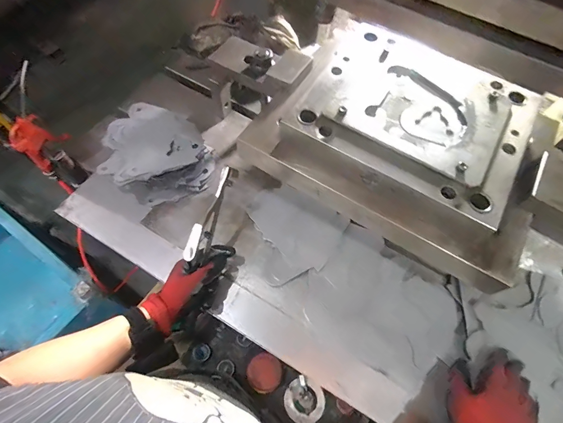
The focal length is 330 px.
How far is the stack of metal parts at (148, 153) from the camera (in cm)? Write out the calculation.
Edge pixels: (97, 167), (216, 167)
Real size: about 22.8 cm
Size in the image = 216 - 97 = 119 px
Depth = focal length * real size / size in the image = 330 * 22.8 / 119 = 63.2 cm
